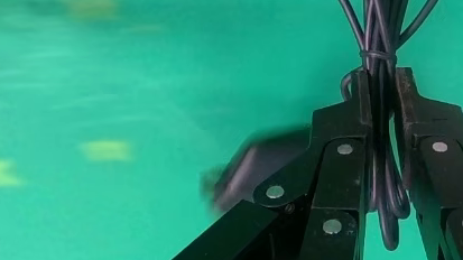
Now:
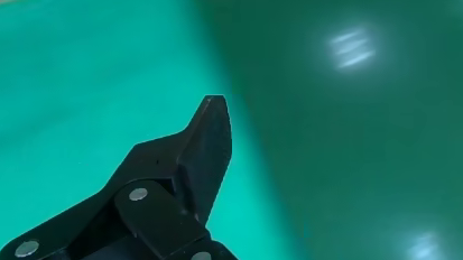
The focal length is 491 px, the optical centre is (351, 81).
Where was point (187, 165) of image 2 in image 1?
on the gripper
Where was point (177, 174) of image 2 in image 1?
on the gripper
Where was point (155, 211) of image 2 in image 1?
on the gripper
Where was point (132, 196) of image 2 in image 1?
on the gripper
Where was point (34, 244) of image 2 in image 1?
on the gripper
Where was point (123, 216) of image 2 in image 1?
on the gripper
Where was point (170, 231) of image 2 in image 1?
on the gripper
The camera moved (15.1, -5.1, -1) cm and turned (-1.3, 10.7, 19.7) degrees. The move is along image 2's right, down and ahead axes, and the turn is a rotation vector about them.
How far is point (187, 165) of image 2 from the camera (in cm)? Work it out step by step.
Match in image 1: it moves with the camera, so can't triangulate
Depth ≈ 11.3 cm
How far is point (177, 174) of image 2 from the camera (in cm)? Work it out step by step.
Match in image 1: it moves with the camera, so can't triangulate
Depth ≈ 10.9 cm
